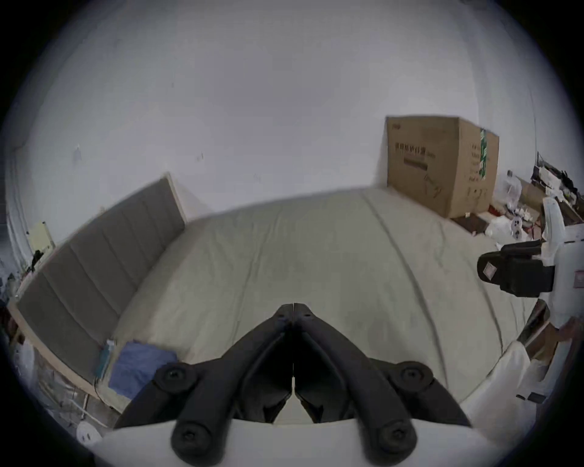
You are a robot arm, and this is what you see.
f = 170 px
The camera is separated from the spot at pixel (x=196, y=341) by 35.6 cm.
Seen from the camera, the spot at pixel (x=282, y=175) lies at a depth of 106.0 cm.
The spot at pixel (x=319, y=83) and the spot at pixel (x=196, y=341) are 134.0 cm apart.
The spot at pixel (x=318, y=95) is at a depth of 82.3 cm.
The image puts the spot at pixel (x=319, y=83) at a depth of 78.1 cm.
